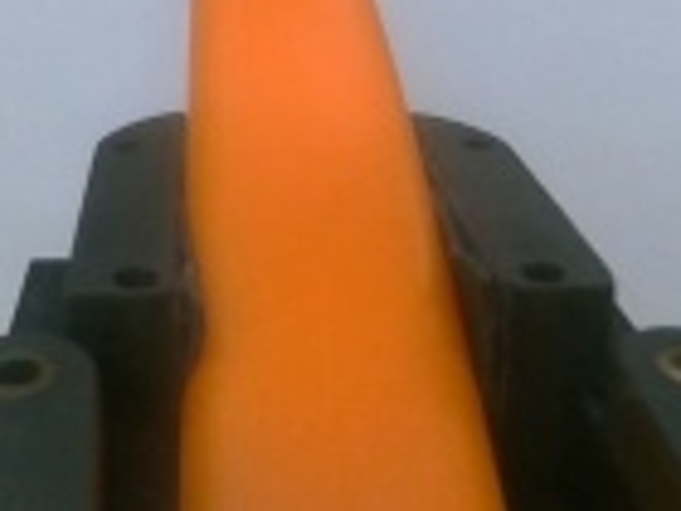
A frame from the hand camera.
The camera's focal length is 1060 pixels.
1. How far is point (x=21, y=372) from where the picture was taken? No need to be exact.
Approximately 7cm.
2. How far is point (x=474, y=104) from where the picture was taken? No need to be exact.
Approximately 28cm.
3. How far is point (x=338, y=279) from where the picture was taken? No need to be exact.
Approximately 9cm.
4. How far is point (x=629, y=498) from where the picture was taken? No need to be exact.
Approximately 7cm.
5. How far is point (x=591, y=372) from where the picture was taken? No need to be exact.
Approximately 8cm.
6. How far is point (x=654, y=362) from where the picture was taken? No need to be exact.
Approximately 7cm.
